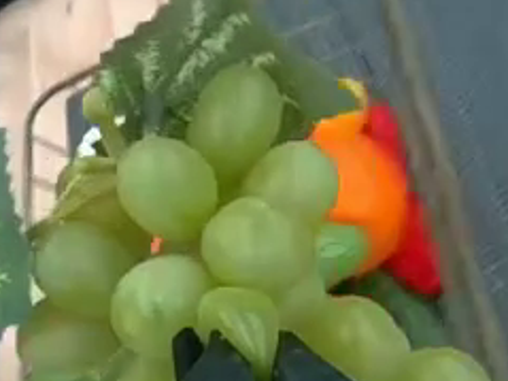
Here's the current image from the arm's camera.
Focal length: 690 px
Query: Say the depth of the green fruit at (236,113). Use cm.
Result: ~13.6 cm.
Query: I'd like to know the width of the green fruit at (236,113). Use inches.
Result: ~0.8 in.
